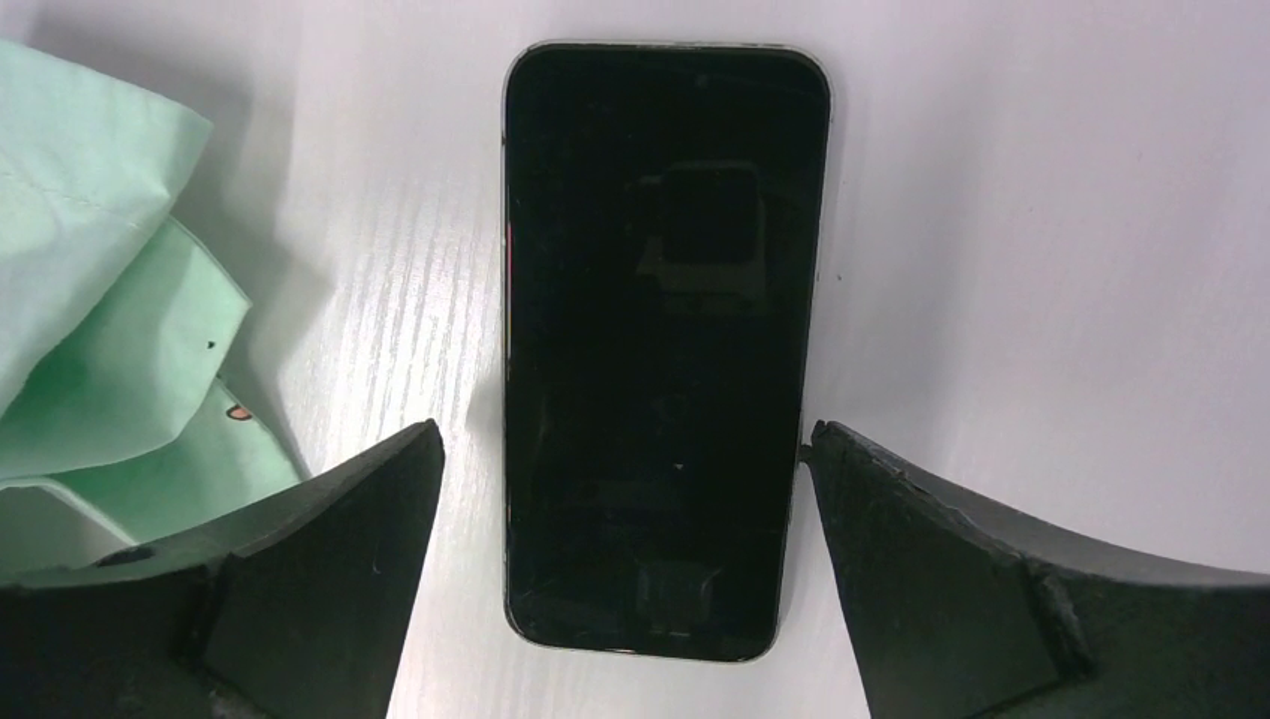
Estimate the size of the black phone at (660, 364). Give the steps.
Real size: about 14.5 cm
Edge pixels: (653, 654), (668, 47)
Size in pixels = sqrt((668 - 653)^2 + (654 - 47)^2) = 607 px
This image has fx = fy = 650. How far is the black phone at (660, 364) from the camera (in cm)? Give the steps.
Depth = focal length * real size / size in pixels = 650 * 14.5 / 607 = 15.5 cm
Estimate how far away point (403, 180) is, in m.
0.15
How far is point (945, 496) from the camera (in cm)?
9.7
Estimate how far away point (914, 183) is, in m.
0.15
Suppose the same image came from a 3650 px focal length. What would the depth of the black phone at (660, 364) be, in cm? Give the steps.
Depth = focal length * real size / size in pixels = 3650 * 14.5 / 607 = 87.2 cm
